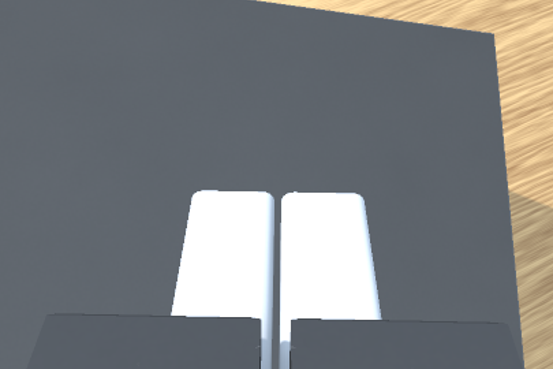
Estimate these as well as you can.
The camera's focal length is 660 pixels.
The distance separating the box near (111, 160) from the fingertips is 3.2 in.
